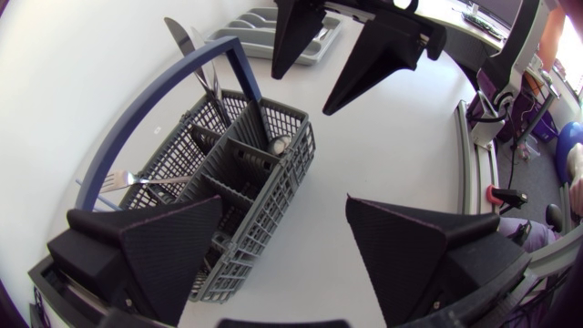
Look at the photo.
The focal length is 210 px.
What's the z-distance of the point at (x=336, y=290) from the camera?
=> About 213 mm.
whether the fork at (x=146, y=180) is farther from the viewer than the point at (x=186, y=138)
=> No.
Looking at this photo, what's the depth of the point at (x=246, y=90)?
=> About 230 mm.
